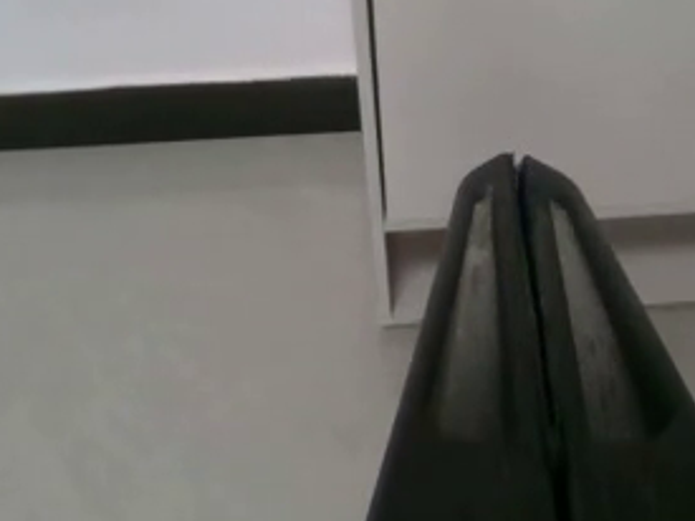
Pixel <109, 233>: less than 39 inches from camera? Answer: Yes.
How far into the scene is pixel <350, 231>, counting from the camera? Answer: Approximately 29.7 inches.
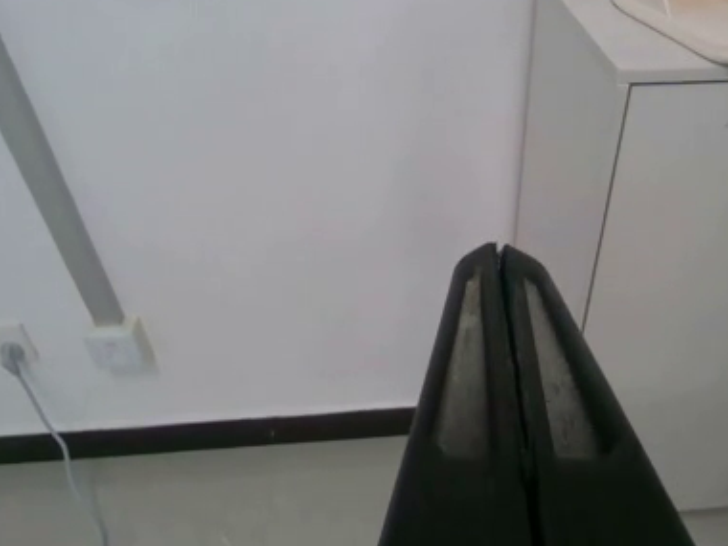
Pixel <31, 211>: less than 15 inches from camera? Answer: No.
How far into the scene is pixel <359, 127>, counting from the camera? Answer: Approximately 27.8 inches.
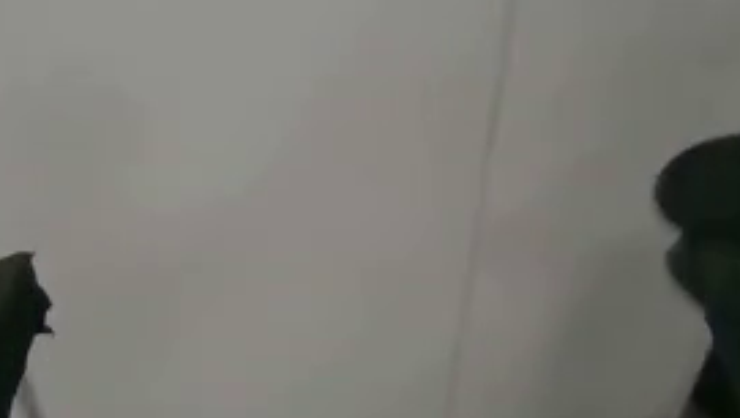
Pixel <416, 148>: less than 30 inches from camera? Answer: Yes.
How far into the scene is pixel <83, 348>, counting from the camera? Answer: Approximately 13.3 inches.
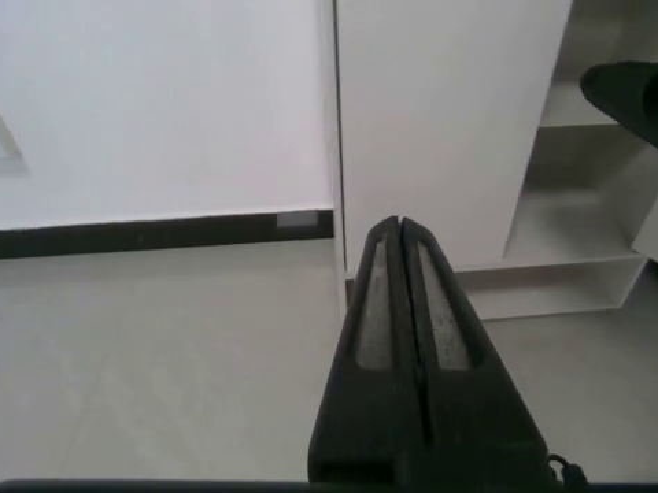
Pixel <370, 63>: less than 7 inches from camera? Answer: No.
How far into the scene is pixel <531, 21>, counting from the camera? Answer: Approximately 16.8 inches.
